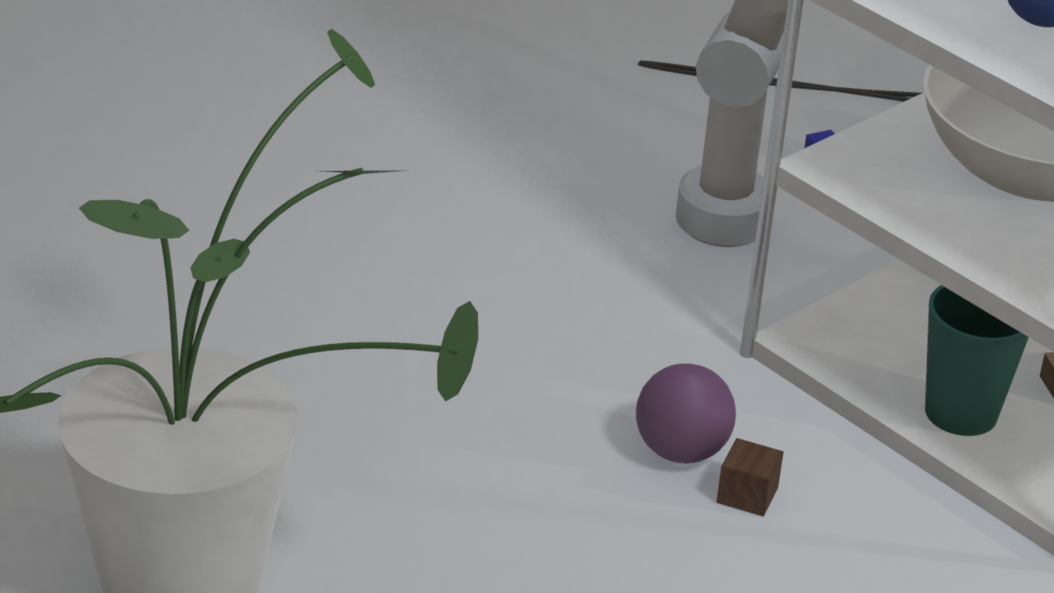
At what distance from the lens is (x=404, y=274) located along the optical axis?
1892mm

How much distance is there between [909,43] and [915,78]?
0.569 m

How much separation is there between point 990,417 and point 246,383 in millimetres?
515

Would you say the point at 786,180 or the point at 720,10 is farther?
the point at 720,10

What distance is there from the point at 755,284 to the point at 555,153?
0.298 metres

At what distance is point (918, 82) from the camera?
2.168 meters

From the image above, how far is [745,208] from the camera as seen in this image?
1.929 meters

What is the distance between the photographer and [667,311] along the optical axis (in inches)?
73.80

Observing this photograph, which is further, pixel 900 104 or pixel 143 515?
pixel 900 104

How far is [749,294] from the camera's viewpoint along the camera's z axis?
1.805 meters

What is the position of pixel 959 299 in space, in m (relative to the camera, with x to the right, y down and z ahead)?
(0.293, 0.002, 1.751)

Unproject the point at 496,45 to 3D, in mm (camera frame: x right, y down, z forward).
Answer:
(-26, -211, 2175)

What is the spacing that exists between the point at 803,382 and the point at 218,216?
461 mm

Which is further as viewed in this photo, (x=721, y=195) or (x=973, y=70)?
(x=721, y=195)

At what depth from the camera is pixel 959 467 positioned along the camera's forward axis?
1.722 m

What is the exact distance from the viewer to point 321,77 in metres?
1.522

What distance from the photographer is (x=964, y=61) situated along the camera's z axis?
1.582 m
